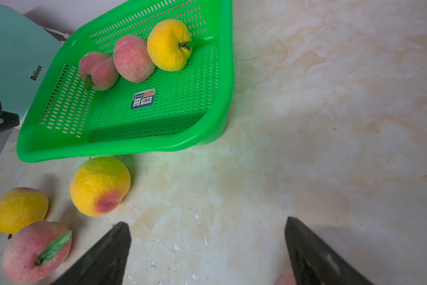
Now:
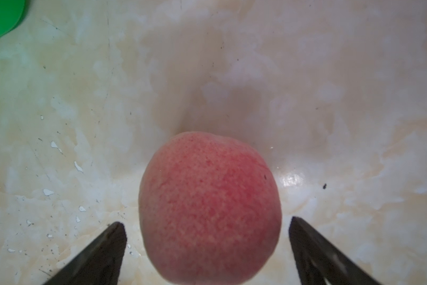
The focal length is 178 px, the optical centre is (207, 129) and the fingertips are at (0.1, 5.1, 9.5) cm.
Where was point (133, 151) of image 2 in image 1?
[251, 253]
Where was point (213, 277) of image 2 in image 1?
out of view
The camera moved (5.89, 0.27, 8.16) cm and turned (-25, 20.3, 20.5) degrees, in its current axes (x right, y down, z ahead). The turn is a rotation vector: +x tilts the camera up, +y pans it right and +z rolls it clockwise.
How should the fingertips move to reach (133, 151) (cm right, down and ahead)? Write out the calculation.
In image 1: (251, 253)
Lens distortion: small
Corrected for the turn = (251, 253) rotated by (25, -20.3, -20.5) degrees = (206, 150)
Disparity in x = 206 − 133 = 73 px
Pixels from centre = 206 − 207 = -1 px
Depth = (focal length × move right − pixels from centre × move ahead) ÷ disparity = (178 × 5.89 − (-1) × 8.16) ÷ 73 = (1048.42 − (-8.16)) ÷ 73 = 1056.58 ÷ 73 = 14.5 cm
Right of the camera ≈ -6.0 cm
Down from the camera ≈ 1.6 cm
Offset = (right, down, depth) − fingertips = (-6.0, 1.6, 14.5) − (0.1, 5.1, 9.5) = (-6.1, -3.5, 5.0) cm
Between the fingers? no
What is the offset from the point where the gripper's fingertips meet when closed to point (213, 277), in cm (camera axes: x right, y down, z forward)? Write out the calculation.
In image 1: out of view, so can't triangulate
Depth ≈ 7.7 cm
Right of the camera ≈ 0.3 cm
Down from the camera ≈ 6.0 cm
Offset = (right, down, depth) − fingertips = (0.3, 6.0, 7.7) − (0.1, 5.1, 9.5) = (0.2, 0.9, -1.8) cm
Between the fingers? yes
